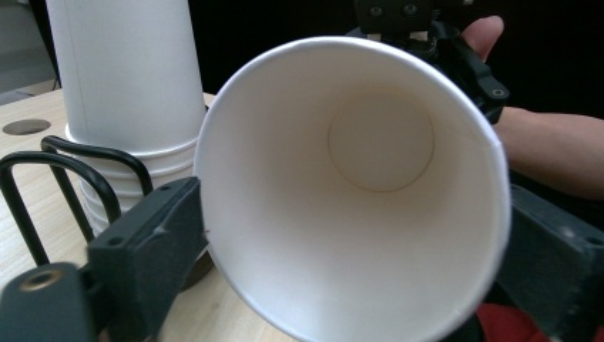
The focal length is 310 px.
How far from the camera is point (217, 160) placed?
94 millimetres

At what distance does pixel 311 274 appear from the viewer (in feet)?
0.34

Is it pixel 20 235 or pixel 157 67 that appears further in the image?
pixel 20 235

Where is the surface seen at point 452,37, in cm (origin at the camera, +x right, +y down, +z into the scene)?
(9.2, -8.2, 18.9)

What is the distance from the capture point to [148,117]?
0.18 metres

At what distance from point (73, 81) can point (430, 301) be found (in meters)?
0.20

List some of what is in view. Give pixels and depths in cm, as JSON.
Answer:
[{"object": "cup", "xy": [356, 193], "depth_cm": 14.0}]

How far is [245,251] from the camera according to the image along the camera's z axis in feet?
0.35

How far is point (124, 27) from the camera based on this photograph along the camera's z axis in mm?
155

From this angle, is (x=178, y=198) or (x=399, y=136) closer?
(x=178, y=198)

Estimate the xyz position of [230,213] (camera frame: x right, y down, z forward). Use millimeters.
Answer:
(-23, 13, 99)

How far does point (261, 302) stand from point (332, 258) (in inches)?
1.14

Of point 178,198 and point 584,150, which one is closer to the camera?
point 178,198

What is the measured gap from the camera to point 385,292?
9.6 centimetres

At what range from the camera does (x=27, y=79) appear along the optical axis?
4.366 ft

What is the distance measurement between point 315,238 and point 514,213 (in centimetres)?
6.4

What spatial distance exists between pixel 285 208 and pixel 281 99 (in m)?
0.04

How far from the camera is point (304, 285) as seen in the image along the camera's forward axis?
107 mm
